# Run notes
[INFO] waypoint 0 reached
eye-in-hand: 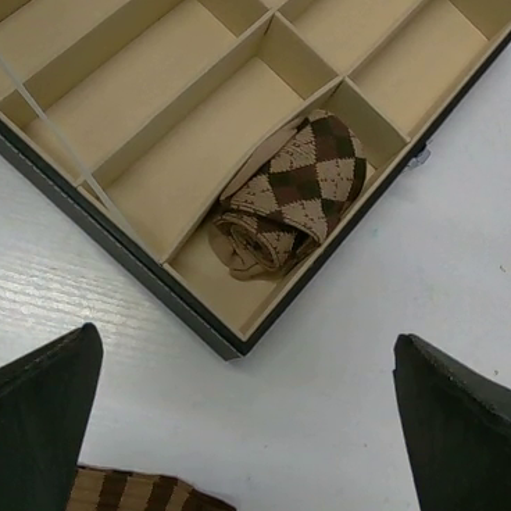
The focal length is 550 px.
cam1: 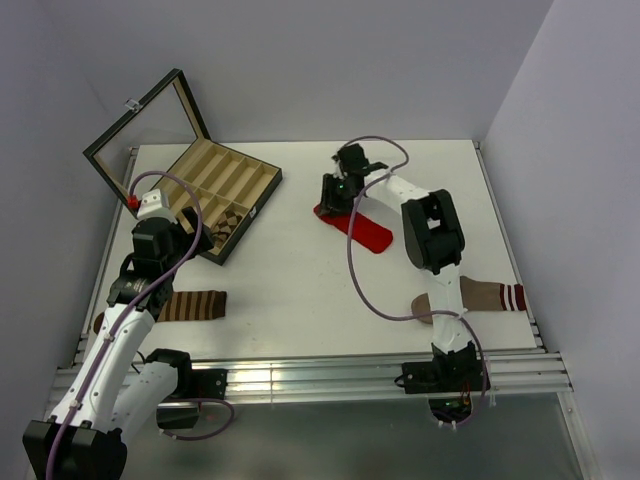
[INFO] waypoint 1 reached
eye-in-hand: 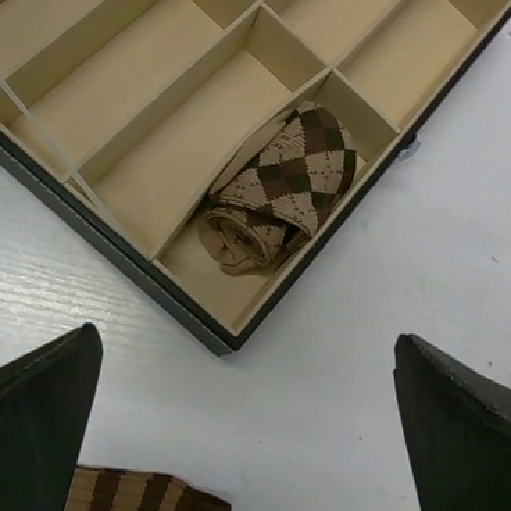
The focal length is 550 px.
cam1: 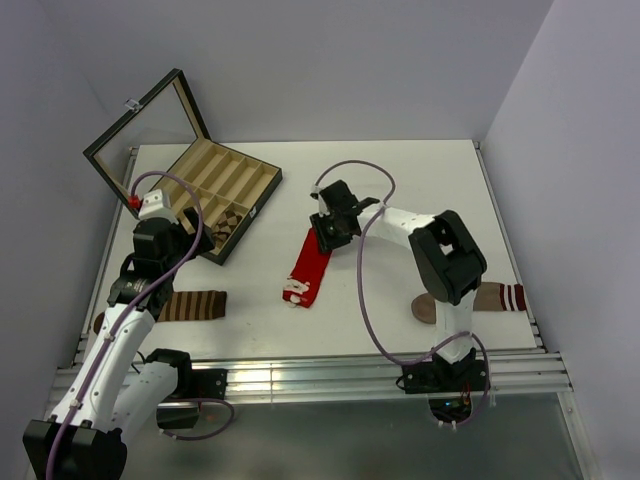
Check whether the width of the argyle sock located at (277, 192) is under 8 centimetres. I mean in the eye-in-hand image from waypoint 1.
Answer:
yes
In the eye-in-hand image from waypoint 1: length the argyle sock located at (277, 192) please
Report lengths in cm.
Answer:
about 10.8 centimetres
